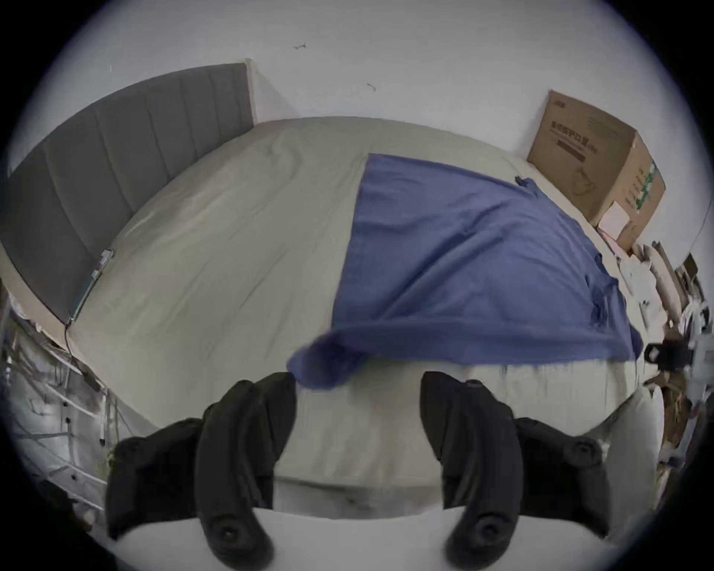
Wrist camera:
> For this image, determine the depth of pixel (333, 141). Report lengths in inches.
Seen from the camera, pixel (333, 141) lies at a depth of 19.9 in.
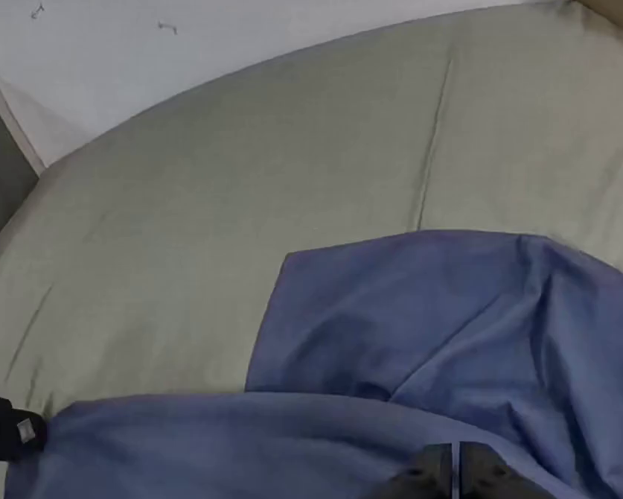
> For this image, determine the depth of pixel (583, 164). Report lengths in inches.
Seen from the camera, pixel (583, 164) lies at a depth of 12.2 in.
